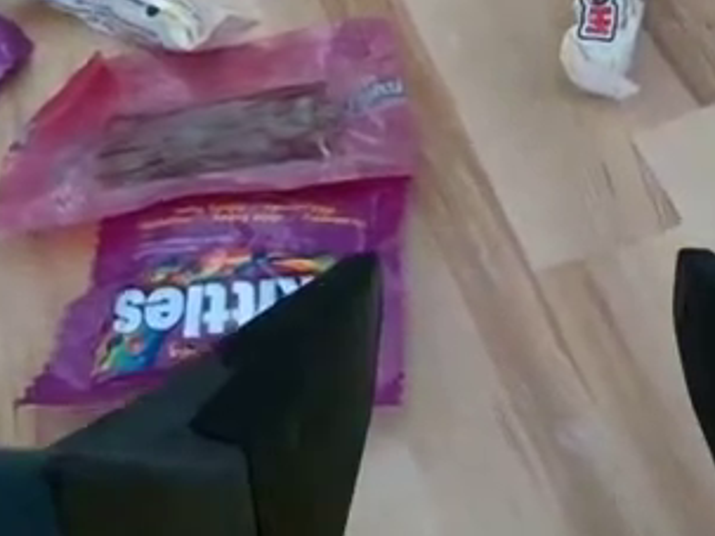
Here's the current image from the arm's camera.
If the red candy packet near 263,116 drifted to the right in the image and the pale wrapper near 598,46 didn't move, would the two get closer horizontally?
A) yes B) no
A) yes
Is it true or false that the red candy packet near 263,116 lies on the side of the pale wrapper opposite the left?
A) false B) true
A) false
